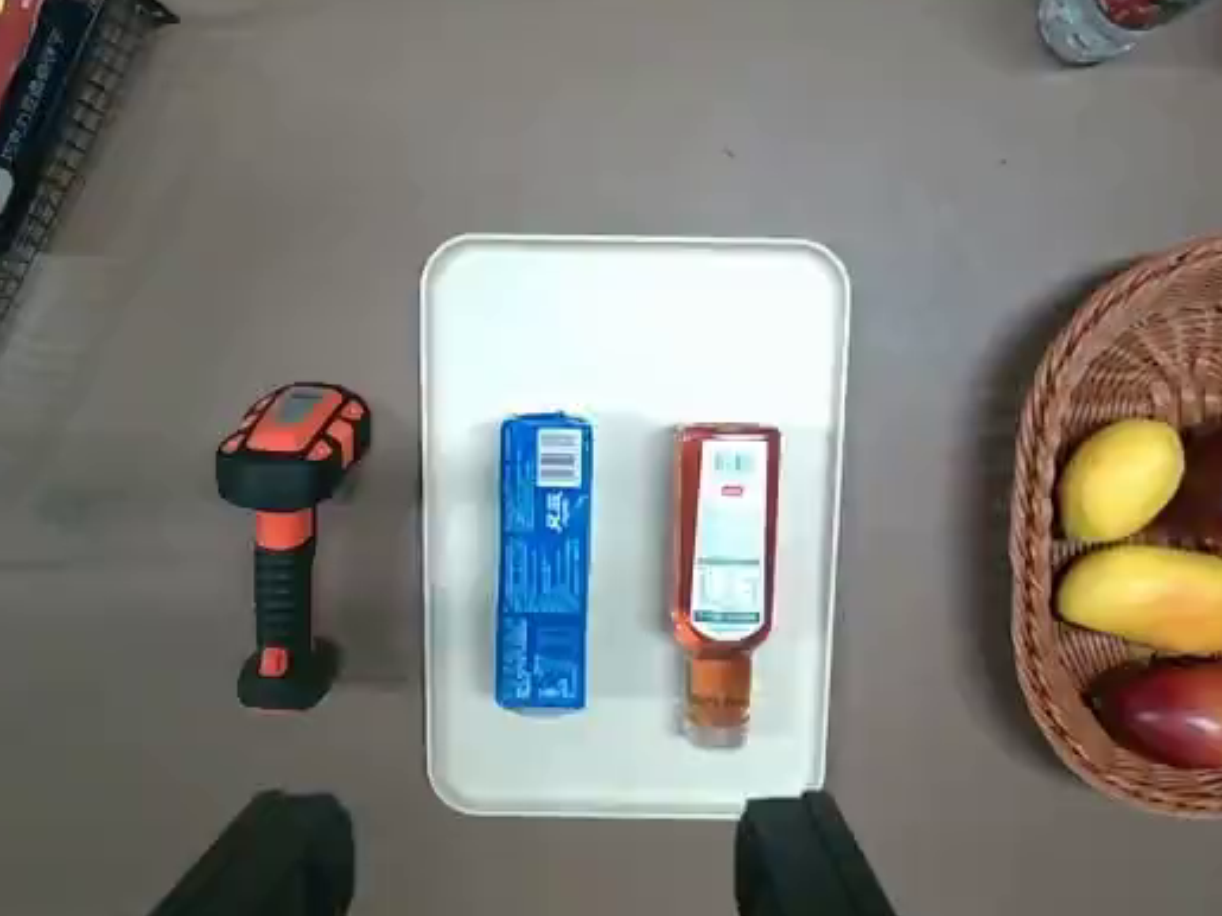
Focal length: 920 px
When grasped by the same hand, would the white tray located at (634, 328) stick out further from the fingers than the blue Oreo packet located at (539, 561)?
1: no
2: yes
2
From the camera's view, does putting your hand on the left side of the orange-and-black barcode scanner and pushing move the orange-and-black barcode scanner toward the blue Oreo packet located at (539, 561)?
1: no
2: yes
2
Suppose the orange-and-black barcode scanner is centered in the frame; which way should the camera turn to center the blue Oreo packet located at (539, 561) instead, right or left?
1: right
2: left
1
